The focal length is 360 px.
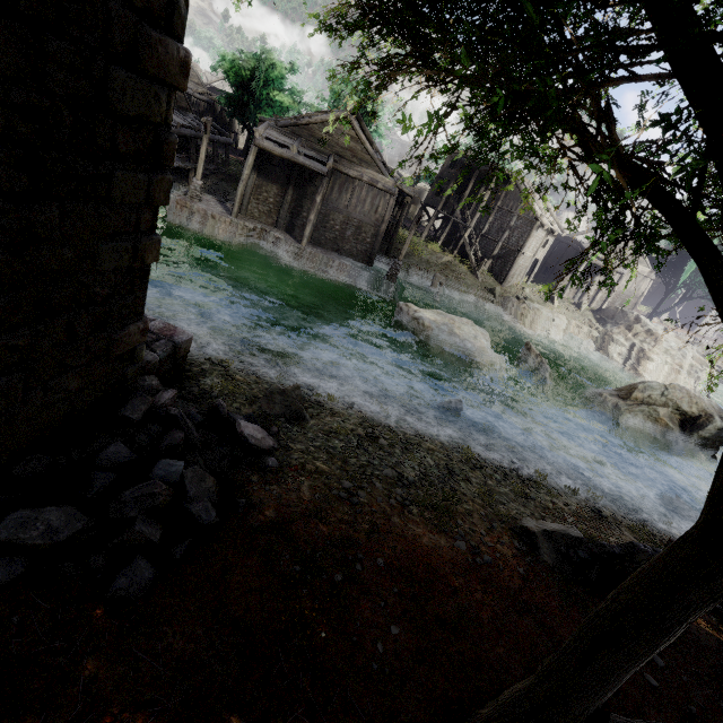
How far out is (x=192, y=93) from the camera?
45.2 meters

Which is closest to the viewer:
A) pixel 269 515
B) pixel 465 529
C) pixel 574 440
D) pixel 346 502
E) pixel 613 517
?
pixel 269 515

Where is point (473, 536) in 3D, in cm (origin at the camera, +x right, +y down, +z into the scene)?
(206, 319, 661)

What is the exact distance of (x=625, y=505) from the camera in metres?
11.4

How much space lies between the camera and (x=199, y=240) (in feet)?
71.5

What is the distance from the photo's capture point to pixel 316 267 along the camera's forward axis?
2527cm

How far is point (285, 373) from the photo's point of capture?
36.7 feet

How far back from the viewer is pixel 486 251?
36562 mm

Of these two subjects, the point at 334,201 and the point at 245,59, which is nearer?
the point at 334,201

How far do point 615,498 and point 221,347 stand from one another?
13.4m

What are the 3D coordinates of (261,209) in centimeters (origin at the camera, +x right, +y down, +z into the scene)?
(-703, -1069, 2542)

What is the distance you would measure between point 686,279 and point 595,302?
421 inches

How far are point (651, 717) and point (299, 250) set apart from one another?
951 inches

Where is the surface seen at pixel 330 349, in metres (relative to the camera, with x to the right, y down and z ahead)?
(-1.29, -0.49, 15.06)

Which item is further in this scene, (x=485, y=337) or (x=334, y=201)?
(x=334, y=201)

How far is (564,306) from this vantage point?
120ft

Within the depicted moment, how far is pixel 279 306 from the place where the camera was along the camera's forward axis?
1727 centimetres

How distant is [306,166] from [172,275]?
11.5 metres

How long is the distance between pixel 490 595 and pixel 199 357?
871cm

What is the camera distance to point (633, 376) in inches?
1204

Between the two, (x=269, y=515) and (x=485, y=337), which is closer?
(x=269, y=515)

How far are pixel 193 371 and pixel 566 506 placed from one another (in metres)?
10.2

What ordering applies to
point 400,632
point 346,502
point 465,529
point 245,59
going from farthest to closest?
point 245,59 → point 465,529 → point 346,502 → point 400,632
